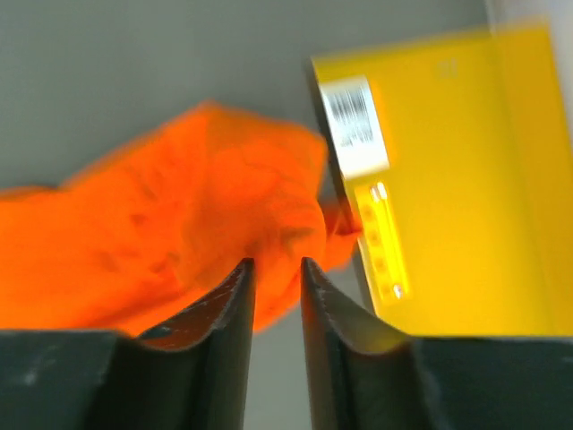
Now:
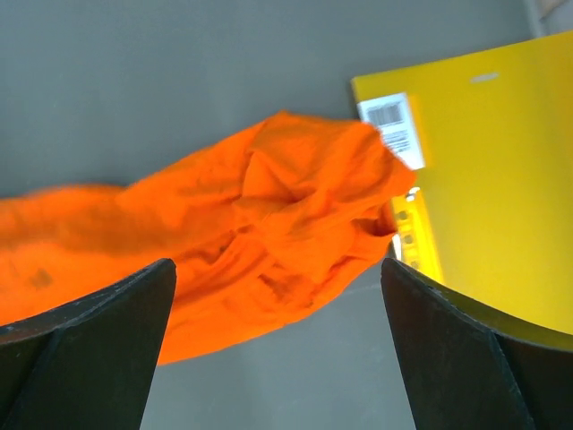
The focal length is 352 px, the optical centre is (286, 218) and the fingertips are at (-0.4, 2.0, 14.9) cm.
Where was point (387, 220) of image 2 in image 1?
[351, 220]
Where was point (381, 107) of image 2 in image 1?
[342, 91]
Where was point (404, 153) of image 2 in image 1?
[367, 147]
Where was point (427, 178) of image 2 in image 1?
[391, 176]
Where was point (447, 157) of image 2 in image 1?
[409, 154]
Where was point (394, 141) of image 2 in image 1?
[356, 134]
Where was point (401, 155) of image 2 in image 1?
[364, 150]
